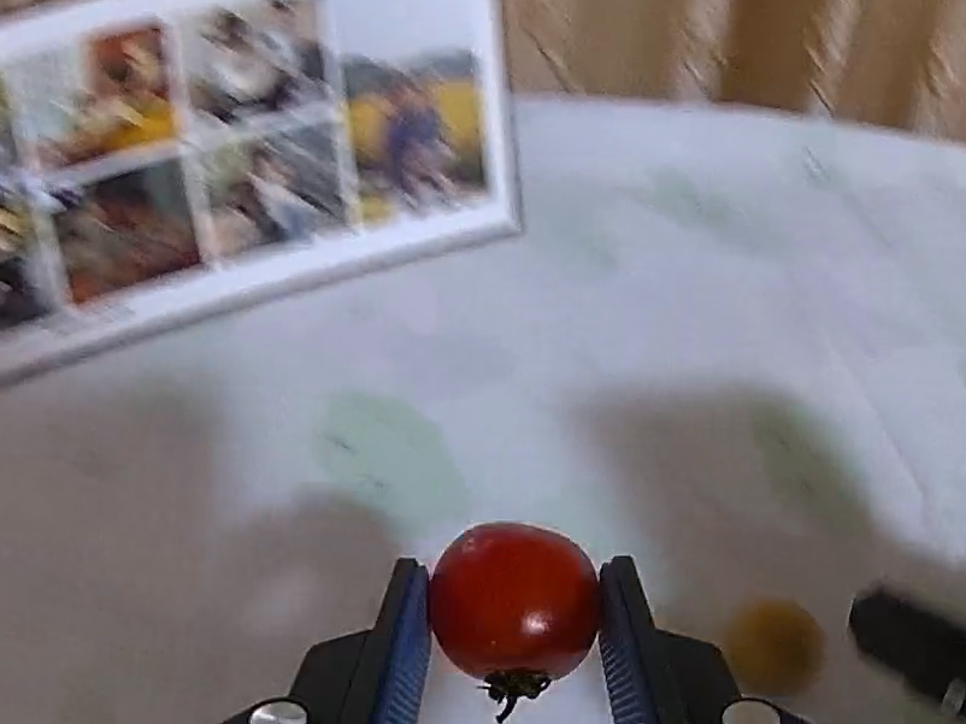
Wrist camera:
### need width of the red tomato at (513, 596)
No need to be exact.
approx. 3 centimeters

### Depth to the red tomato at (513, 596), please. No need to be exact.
approx. 11 centimeters

